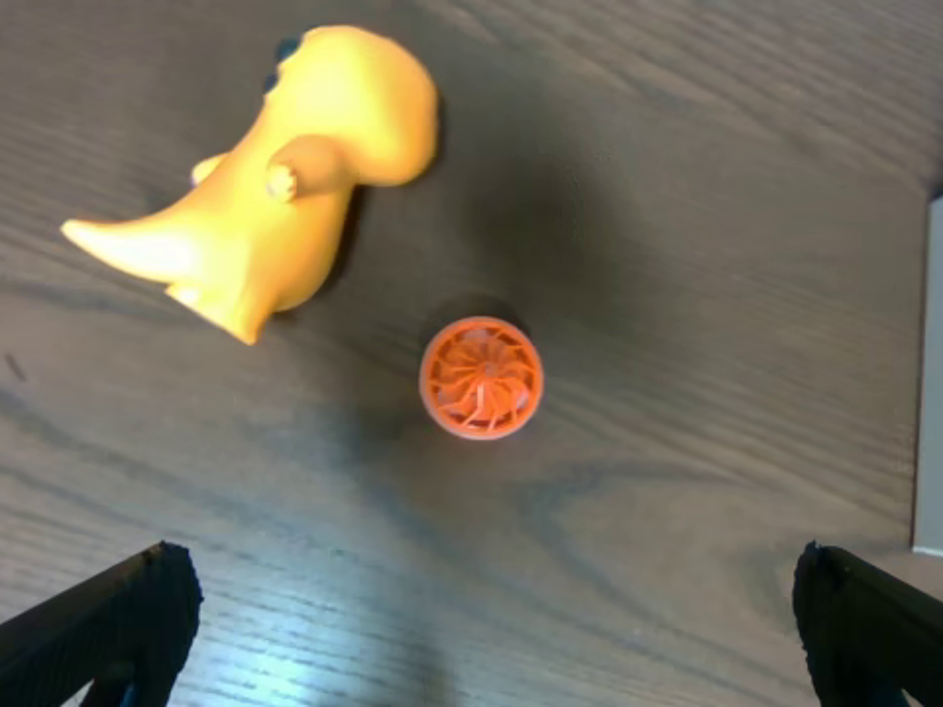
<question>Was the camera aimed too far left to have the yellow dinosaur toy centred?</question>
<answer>no</answer>
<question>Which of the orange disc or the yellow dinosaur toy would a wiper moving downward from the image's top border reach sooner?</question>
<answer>the yellow dinosaur toy</answer>
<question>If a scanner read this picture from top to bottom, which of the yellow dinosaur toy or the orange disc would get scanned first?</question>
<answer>the yellow dinosaur toy</answer>
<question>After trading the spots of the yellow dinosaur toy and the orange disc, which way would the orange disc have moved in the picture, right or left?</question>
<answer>left</answer>
